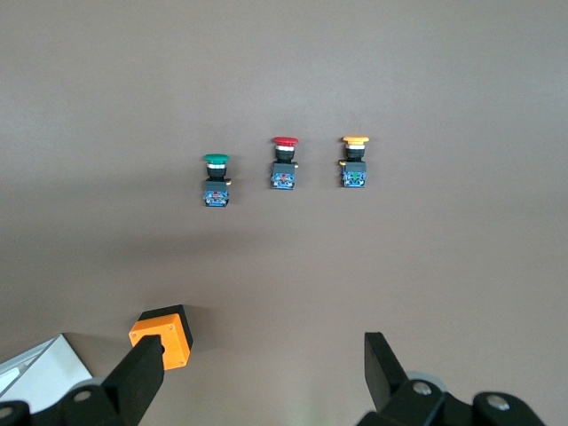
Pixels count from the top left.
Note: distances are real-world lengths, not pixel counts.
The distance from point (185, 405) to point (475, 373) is 21.8 inches.
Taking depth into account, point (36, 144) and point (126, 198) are 5.9 inches apart.
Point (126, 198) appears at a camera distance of 21.2 inches.
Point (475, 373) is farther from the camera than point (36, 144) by 5.8 inches.
